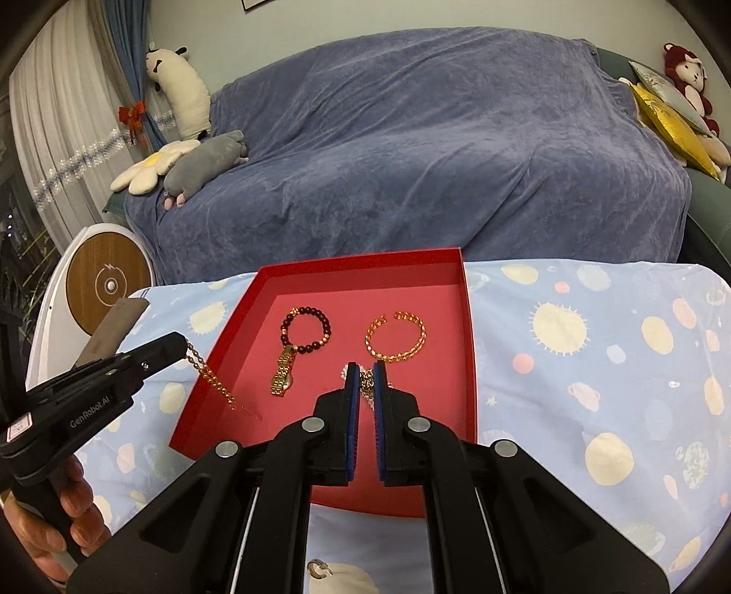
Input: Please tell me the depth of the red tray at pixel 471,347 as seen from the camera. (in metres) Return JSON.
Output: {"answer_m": 0.192}
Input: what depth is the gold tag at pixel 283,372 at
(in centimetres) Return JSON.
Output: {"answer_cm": 26.4}
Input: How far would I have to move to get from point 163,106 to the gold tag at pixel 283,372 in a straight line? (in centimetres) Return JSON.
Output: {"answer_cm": 208.1}
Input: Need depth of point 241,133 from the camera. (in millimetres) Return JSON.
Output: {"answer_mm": 1066}
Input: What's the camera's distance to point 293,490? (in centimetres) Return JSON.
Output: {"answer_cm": 5.5}
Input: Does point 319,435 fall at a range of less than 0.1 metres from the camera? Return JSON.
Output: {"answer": true}
